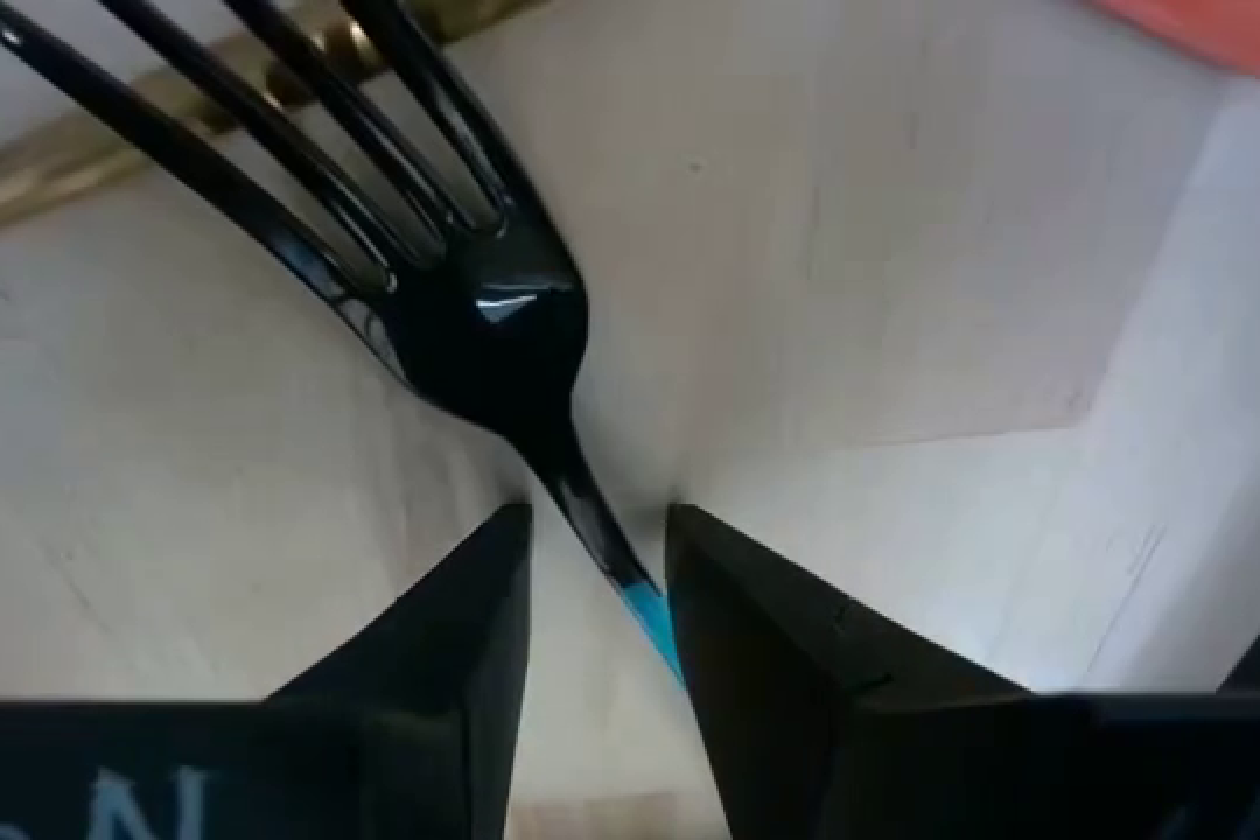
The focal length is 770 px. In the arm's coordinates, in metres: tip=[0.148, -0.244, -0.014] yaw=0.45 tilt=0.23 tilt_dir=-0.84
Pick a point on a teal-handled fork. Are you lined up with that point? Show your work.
Teal-handled fork: at (479, 297)
Where the gripper would land: (614, 548)
Error right in the image ≈ -0.017 m
Error up in the image ≈ 0.041 m
Image right, in the arm's axes = (cos(yaw), sin(yaw)) = (cos(0.45), sin(0.45)) = (0.900, 0.435)
Image up, in the arm's axes = (-sin(yaw), cos(yaw)) = (-0.435, 0.900)
Move = error right × image right + error up × image up = -0.017 × (0.900, 0.435) + 0.041 × (-0.435, 0.900) = (-0.033, 0.030) m
New position = tip + move = (0.148, -0.244) + (-0.033, 0.030) = (0.115, -0.214) m
Length of the move = √((-0.033)² + 0.030²) = 0.045 m
Lined up (within 0.02 m)? 0.045 ≥ 0.02, so no
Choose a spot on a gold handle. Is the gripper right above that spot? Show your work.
Gold handle: at (33, 173)
Where the gripper would land: (614, 548)
Error right in the image ≈ -0.058 m
Error up in the image ≈ 0.056 m
Image right, in the arm's axes = (cos(yaw), sin(yaw)) = (cos(0.45), sin(0.45)) = (0.900, 0.435)
Image up, in the arm's axes = (-sin(yaw), cos(yaw)) = (-0.435, 0.900)
Move = error right × image right + error up × image up = -0.058 × (0.900, 0.435) + 0.056 × (-0.435, 0.900) = (-0.077, 0.025) m
New position = tip + move = (0.148, -0.244) + (-0.077, 0.025) = (0.071, -0.219) m
Length of the move = √((-0.077)² + 0.025²) = 0.081 m
Lined up (within 0.02 m)? 0.081 ≥ 0.02, so no
